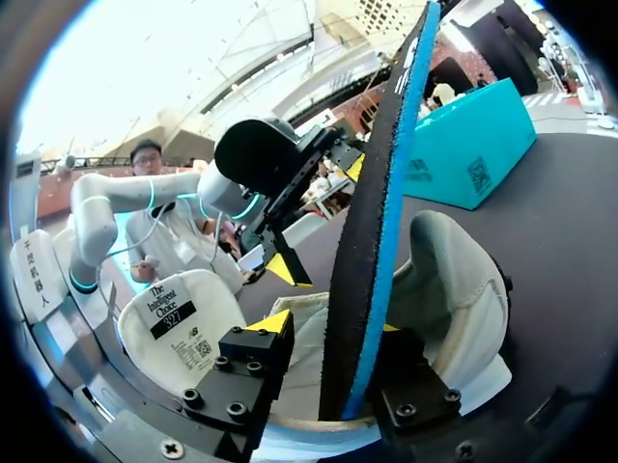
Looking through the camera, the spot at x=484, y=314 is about 61 millimetres away.
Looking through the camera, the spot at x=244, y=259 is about 1691 millimetres away.
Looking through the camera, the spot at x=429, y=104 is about 3839 millimetres away.
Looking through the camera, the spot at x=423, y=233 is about 85 millimetres away.
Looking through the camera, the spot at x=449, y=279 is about 72 millimetres away.
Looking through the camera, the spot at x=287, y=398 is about 172 millimetres away.
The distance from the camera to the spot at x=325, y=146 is 176 millimetres.
